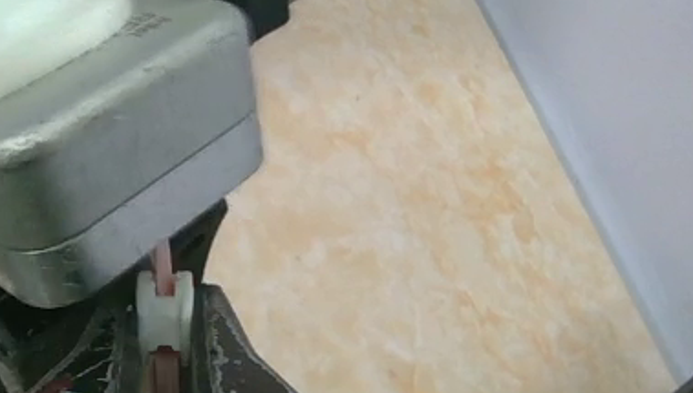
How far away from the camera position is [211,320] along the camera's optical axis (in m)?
0.123

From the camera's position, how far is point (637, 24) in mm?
727

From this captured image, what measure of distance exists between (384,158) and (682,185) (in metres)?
0.253

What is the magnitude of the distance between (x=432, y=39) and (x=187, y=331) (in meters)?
0.663

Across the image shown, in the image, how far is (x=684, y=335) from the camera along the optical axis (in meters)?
0.720

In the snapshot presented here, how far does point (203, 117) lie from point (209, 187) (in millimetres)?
10

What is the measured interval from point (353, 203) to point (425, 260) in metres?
0.069

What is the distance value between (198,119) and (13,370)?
0.065 m

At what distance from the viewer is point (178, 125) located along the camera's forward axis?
95mm

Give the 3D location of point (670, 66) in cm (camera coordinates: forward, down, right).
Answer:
(71.0, -10.7, 26.1)

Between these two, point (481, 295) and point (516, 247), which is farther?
point (516, 247)

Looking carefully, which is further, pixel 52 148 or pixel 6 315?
pixel 6 315

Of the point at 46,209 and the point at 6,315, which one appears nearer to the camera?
the point at 46,209

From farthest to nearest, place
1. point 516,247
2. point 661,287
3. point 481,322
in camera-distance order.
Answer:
point 661,287 > point 516,247 > point 481,322

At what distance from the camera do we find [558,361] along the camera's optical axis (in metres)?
0.643

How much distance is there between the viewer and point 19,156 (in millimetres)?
81

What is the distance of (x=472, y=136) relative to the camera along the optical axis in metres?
0.718

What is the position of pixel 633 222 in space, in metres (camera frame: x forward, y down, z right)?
(0.752, 0.022, 0.246)

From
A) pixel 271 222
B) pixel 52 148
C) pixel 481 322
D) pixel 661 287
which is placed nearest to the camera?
pixel 52 148

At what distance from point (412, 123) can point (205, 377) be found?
0.597m

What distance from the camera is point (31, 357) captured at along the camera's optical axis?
5.17 inches

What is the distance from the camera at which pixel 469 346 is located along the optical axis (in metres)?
0.605

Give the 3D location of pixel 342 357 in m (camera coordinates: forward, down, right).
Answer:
(0.543, 0.109, -0.004)
